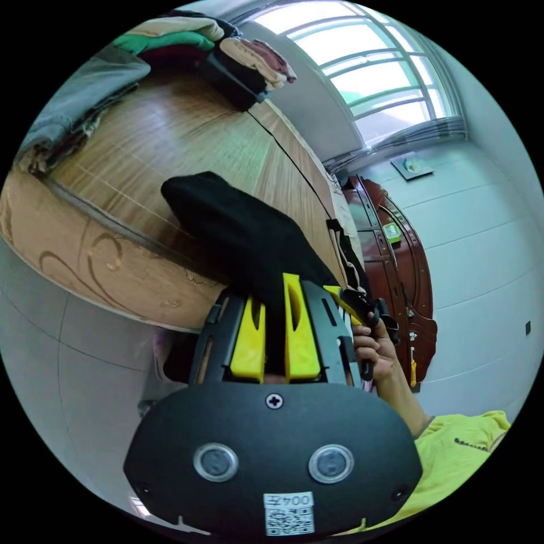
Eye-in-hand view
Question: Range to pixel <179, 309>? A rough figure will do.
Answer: 0.19 meters

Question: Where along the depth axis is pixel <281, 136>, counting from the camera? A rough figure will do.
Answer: 0.63 meters

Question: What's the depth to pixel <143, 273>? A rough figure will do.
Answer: 0.14 meters

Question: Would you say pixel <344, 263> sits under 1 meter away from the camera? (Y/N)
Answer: Y

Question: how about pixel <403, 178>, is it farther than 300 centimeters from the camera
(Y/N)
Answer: N

